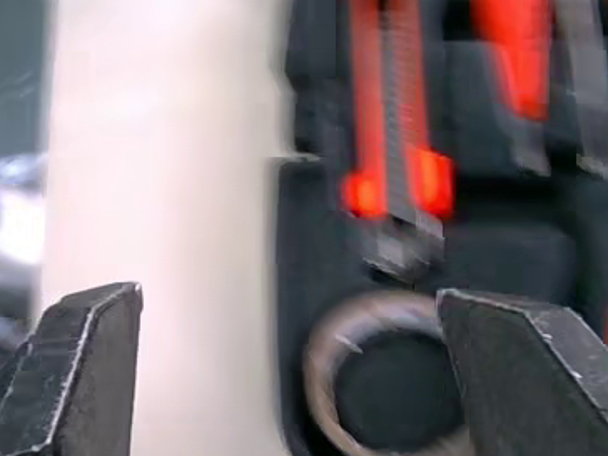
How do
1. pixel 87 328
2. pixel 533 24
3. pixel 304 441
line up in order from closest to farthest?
pixel 87 328 → pixel 304 441 → pixel 533 24

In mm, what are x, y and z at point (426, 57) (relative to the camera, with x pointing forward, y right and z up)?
(230, 40, 56)

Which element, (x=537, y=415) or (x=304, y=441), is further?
(x=304, y=441)

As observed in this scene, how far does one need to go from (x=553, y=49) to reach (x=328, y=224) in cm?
9.5

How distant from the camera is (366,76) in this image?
23.0cm

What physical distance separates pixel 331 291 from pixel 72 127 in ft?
0.426

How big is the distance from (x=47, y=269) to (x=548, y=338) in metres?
0.183

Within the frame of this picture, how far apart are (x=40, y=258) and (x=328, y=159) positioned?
0.105 metres

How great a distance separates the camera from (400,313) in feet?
0.606

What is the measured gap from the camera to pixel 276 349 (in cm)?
18.2

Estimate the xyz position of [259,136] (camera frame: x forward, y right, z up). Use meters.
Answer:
(0.241, -0.016, 0.033)

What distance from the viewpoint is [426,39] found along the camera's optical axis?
23.4cm

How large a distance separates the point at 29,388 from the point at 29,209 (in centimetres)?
46.2

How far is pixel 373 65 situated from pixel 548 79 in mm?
55

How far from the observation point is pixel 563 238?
7.55 inches

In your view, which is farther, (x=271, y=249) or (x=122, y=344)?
(x=271, y=249)

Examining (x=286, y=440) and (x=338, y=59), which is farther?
(x=338, y=59)

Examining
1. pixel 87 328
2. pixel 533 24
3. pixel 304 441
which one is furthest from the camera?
pixel 533 24

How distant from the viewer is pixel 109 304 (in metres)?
0.083

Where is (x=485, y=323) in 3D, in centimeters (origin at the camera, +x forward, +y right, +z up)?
(9.4, 2.5, -1.3)

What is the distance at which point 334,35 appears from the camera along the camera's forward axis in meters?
0.238

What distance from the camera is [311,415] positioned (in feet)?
0.572

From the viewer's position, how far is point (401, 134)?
8.49 inches
